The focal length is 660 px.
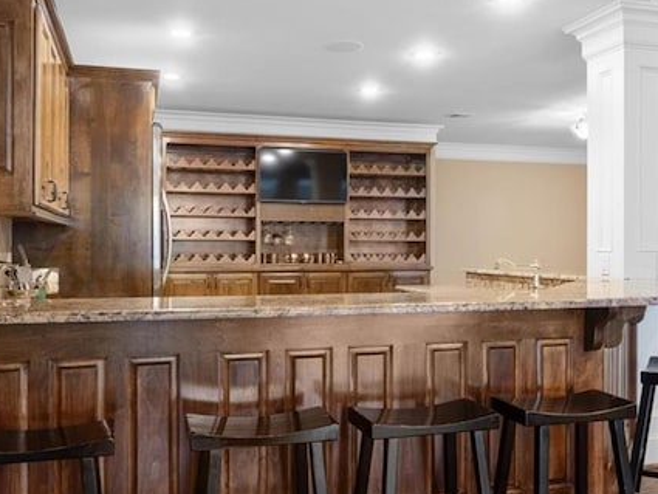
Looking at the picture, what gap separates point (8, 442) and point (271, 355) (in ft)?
2.70

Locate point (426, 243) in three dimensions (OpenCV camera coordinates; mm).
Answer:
(1063, -33, 7158)

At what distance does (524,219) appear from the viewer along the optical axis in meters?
8.65

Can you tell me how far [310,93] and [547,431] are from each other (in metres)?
4.03

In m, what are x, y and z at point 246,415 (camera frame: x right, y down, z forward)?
(-0.27, 0.56, 2.17)

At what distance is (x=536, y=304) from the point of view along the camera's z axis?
229 cm

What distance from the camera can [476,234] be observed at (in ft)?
27.6

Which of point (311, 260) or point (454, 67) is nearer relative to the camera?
point (454, 67)

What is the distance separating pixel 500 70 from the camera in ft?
15.6

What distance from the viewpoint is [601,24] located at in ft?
11.7

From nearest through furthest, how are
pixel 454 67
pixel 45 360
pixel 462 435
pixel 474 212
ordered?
pixel 45 360, pixel 462 435, pixel 454 67, pixel 474 212

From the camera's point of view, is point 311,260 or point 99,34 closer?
point 99,34

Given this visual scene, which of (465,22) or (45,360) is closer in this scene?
(45,360)

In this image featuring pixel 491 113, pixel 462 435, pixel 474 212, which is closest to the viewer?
pixel 462 435

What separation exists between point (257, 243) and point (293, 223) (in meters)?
0.56

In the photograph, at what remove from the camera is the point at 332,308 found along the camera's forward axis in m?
2.08

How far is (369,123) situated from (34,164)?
4.75 metres

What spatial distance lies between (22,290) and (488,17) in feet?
9.10

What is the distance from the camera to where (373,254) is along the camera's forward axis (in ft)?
23.8

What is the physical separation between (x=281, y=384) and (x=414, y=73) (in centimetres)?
330

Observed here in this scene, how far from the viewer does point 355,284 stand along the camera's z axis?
268 inches

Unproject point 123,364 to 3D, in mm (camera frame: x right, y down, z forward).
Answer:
(-658, 376, 2088)

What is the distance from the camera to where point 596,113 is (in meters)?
3.69
